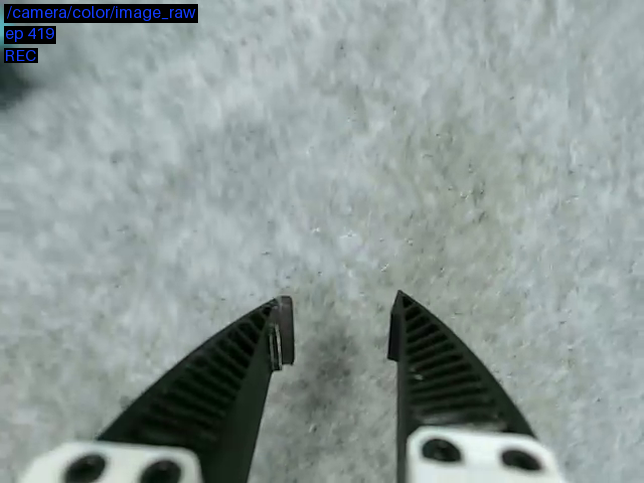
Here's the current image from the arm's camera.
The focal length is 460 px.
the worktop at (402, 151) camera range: 0.15 meters.
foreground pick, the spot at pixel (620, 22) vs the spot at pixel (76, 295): The spot at pixel (76, 295).
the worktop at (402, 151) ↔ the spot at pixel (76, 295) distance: 0.10 meters.
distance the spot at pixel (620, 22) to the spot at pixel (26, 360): 0.22 meters.
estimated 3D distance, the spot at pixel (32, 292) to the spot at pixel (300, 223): 0.07 meters.
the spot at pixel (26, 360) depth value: 0.12 meters.
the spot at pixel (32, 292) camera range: 0.12 meters.
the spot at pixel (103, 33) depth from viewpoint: 0.12 meters.
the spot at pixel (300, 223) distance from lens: 0.14 meters.
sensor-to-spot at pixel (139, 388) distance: 0.13 meters.
